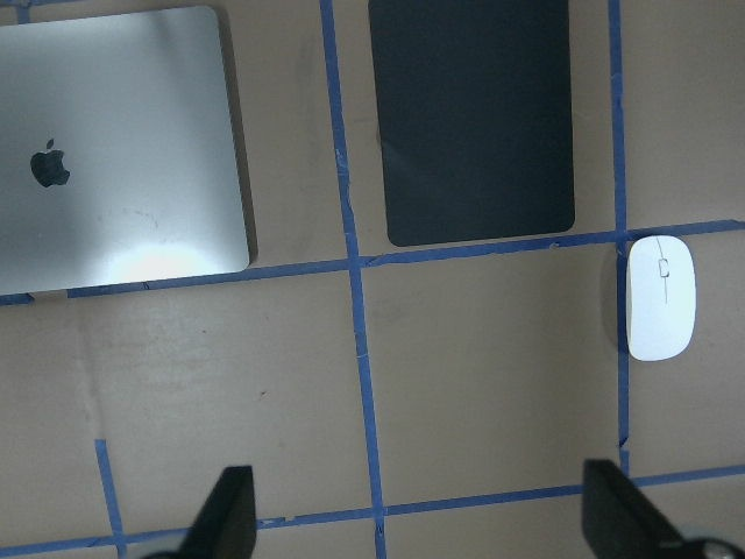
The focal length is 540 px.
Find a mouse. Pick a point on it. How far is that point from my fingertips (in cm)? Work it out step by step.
Where the fingertips would meet: at (414, 474), depth ≈ 16.0 cm
Mouse: at (660, 274), depth ≈ 48.0 cm
Forward = object depth − fingertip depth = 48.0 − 16.0 = 32.0 cm
Right of the fingertips ≈ 24.2 cm
Down from the fingertips ≈ -6.2 cm
Straight-line distance = √(forward² + right² + down²) = √(32.0² + 24.2² + (-6.2)²) = 40.6 cm
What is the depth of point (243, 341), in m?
0.485
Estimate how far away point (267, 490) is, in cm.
51.1
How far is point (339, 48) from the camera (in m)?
0.444
